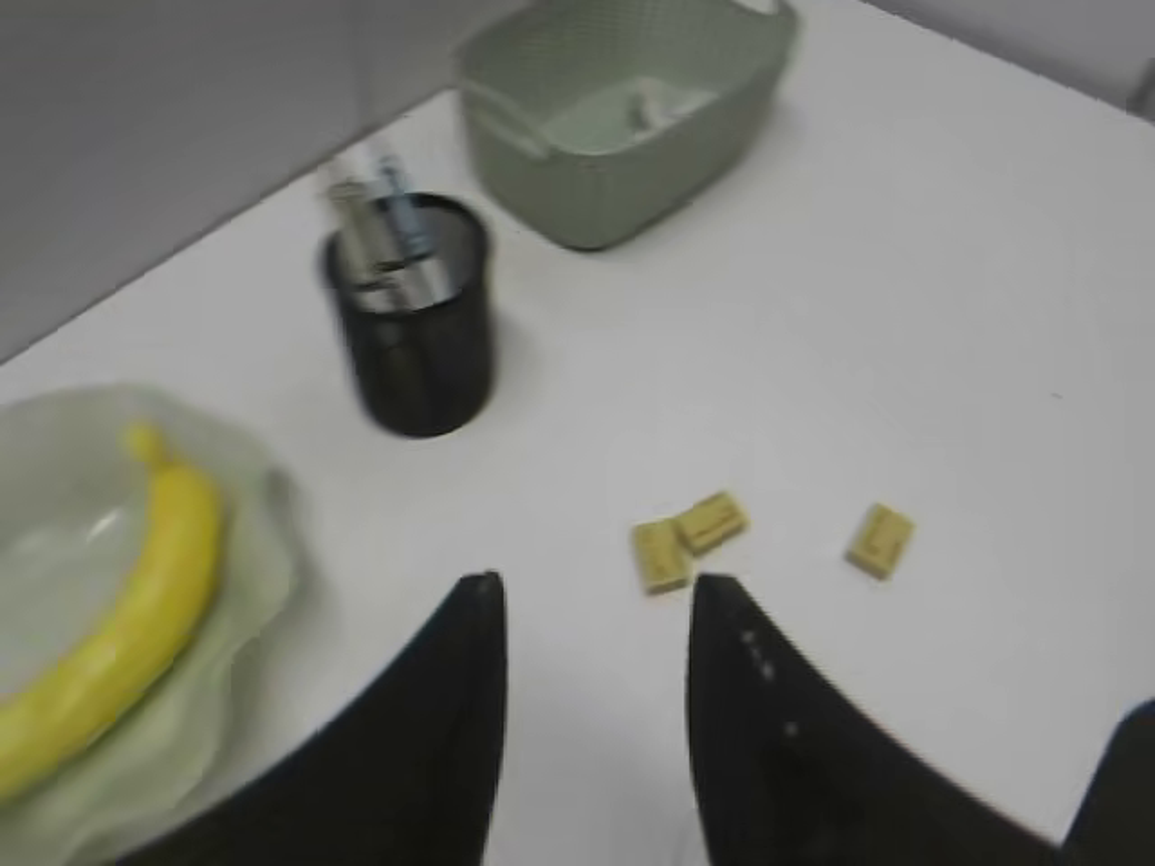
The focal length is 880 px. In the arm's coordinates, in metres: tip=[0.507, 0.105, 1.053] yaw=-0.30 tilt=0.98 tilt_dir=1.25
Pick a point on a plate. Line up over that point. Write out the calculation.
Plate: at (74, 495)
Going straight down, the gripper lands: below the picture
Offset right in the picture ≈ -0.245 m
Offset up in the picture ≈ 0.173 m
Picture right, in the arm's axes = (cos(yaw), sin(yaw)) = (cos(-0.30), sin(-0.30)) = (0.955, -0.296)
Picture up, in the arm's axes = (-sin(yaw), cos(yaw)) = (0.296, 0.955)
Move = offset right · picture right + offset up · picture up = -0.245 · (0.955, -0.296) + 0.173 · (0.296, 0.955) = (-0.183, 0.238) m
Goal = tip + move = (0.507, 0.105) + (-0.183, 0.238) = (0.324, 0.343) m
Length of the move = √((-0.183)² + 0.238²) = 0.300 m
Lined up already (within 0.02 m)? 0.300 ≥ 0.02, so no
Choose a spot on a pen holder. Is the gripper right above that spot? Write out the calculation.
Pen holder: at (423, 361)
Going straight down, the gripper lands: below the picture
Offset right in the picture ≈ -0.072 m
Offset up in the picture ≈ 0.220 m
Picture right, in the arm's axes = (cos(yaw), sin(yaw)) = (cos(-0.30), sin(-0.30)) = (0.955, -0.296)
Picture up, in the arm's axes = (-sin(yaw), cos(yaw)) = (0.296, 0.955)
Move = offset right · picture right + offset up · picture up = -0.072 · (0.955, -0.296) + 0.220 · (0.296, 0.955) = (-0.004, 0.231) m
Goal = tip + move = (0.507, 0.105) + (-0.004, 0.231) = (0.503, 0.336) m
Length of the move = √((-0.004)² + 0.231²) = 0.231 m
Lined up (within 0.02 m)? 0.231 ≥ 0.02, so no
